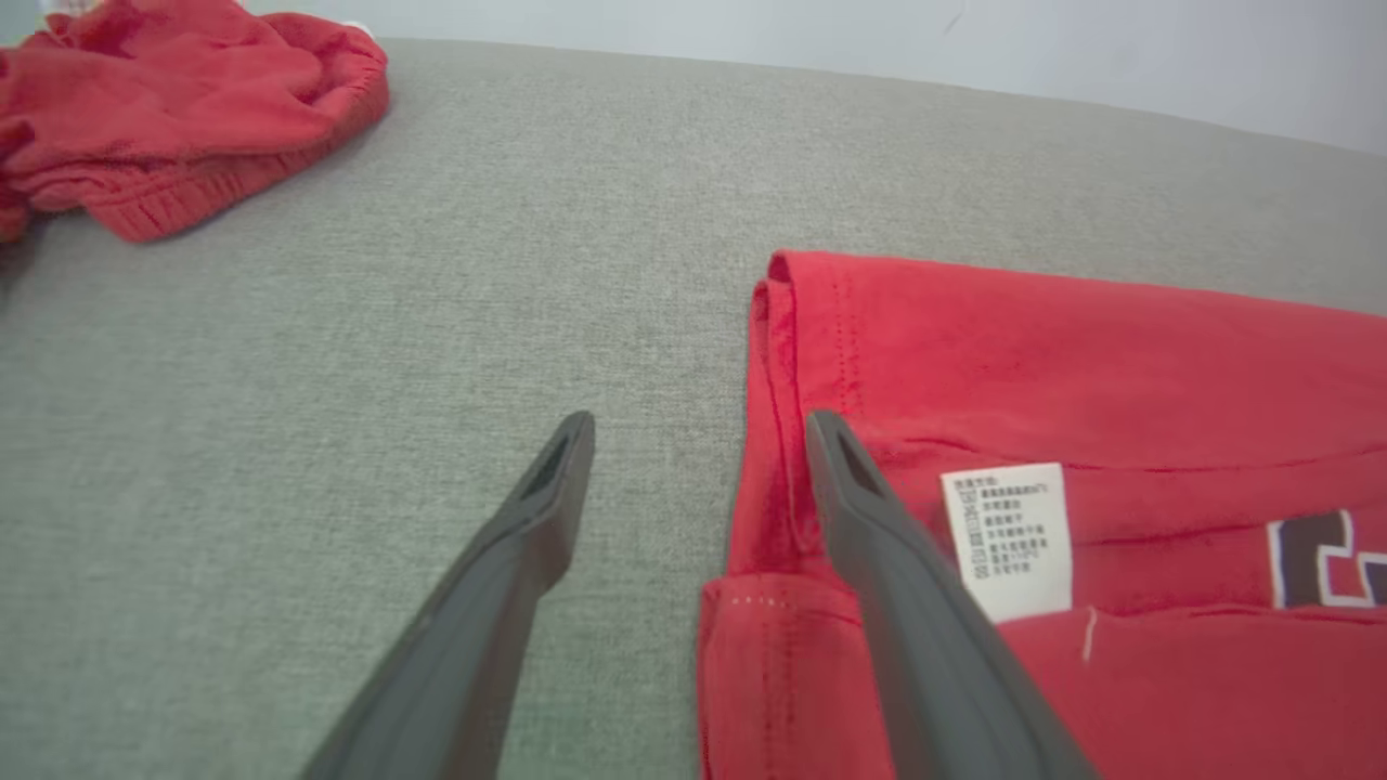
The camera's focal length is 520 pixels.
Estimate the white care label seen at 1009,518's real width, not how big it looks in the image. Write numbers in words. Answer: One inch.
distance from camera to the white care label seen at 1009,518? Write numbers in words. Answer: Four inches.
